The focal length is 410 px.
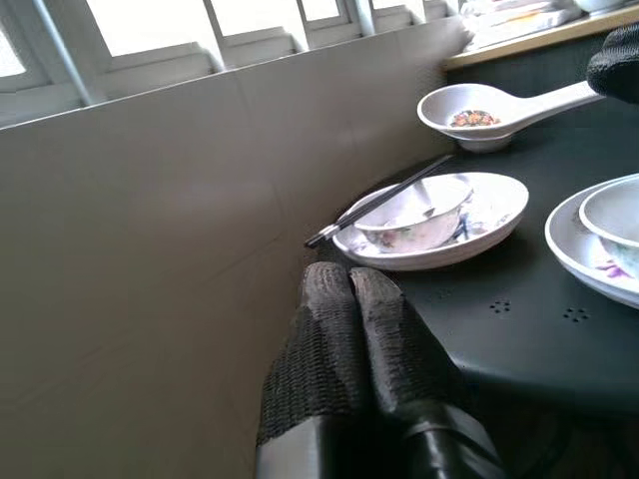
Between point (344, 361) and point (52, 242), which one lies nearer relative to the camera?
point (344, 361)

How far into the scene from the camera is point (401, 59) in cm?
76.9

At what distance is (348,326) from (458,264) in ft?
1.162

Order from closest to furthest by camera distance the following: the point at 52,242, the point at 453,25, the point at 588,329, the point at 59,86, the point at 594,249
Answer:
the point at 588,329 < the point at 594,249 < the point at 52,242 < the point at 59,86 < the point at 453,25

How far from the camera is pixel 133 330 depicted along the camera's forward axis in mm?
448

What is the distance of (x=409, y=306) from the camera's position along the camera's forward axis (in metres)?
0.076

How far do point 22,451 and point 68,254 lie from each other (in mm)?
190

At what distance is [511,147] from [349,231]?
0.421 m

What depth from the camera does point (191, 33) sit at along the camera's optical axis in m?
0.569

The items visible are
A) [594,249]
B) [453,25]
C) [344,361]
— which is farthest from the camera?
[453,25]

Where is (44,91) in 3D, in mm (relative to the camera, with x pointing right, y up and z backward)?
(-304, 163, -442)

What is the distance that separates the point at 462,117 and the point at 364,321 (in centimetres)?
70.4

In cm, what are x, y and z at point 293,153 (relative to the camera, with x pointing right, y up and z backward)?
(-4.3, 12.6, -59.3)

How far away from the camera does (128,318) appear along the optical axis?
0.444m

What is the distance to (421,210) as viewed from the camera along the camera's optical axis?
485 millimetres

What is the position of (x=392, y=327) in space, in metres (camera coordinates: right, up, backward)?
(0.012, -0.015, -0.068)

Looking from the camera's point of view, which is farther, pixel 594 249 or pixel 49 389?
pixel 49 389

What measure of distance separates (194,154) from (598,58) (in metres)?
0.406

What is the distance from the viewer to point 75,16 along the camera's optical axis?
45.7 centimetres

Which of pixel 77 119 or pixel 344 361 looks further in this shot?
pixel 77 119

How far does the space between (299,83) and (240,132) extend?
13.2cm

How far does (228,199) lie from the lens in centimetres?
52.1

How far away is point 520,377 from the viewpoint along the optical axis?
0.858ft
